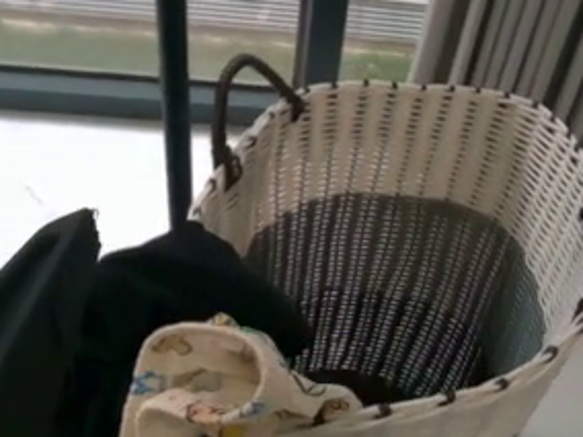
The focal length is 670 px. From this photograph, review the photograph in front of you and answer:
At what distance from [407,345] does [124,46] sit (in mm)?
917

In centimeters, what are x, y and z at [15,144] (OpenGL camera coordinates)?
(-56.0, 15.0, -136.4)

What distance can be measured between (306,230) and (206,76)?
72.2 centimetres

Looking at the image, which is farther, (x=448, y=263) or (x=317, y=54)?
(x=317, y=54)

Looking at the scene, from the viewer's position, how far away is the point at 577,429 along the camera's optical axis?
1.017 meters

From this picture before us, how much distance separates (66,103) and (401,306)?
88.4cm

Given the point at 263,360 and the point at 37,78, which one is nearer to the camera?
the point at 263,360

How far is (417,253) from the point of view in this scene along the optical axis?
0.927 meters

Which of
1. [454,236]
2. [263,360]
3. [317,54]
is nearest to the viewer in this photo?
[263,360]

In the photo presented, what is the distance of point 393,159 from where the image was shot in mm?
889

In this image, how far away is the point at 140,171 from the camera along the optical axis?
1.340 m

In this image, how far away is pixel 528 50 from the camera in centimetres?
119.0

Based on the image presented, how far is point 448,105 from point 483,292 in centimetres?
25.6

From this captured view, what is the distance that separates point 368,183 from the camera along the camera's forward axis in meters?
0.905

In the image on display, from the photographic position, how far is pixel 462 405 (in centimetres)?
44.6

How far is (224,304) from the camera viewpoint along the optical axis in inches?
21.29

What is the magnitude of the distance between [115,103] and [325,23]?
483mm

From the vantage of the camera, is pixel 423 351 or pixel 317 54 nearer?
pixel 423 351

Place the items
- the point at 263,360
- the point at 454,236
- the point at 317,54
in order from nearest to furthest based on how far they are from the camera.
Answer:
1. the point at 263,360
2. the point at 454,236
3. the point at 317,54

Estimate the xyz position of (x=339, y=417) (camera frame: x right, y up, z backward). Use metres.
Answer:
(0.032, -0.130, -0.431)

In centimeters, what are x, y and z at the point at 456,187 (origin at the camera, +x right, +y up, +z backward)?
(21.6, 4.0, -86.7)

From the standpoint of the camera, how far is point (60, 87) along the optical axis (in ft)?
4.729

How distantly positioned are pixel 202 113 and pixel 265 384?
1145mm
